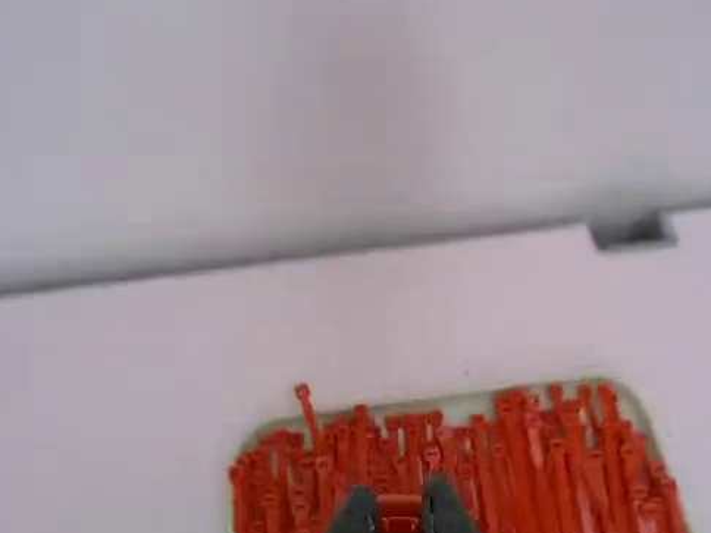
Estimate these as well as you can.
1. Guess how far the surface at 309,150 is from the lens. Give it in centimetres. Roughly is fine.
About 39 cm
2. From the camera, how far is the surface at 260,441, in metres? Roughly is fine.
About 0.36 m
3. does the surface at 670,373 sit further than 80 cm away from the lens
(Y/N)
N
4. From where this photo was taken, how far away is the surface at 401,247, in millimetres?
About 450 mm
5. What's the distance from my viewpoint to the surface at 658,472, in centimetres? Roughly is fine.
About 32 cm
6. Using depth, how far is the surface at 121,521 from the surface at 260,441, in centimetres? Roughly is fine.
About 9 cm
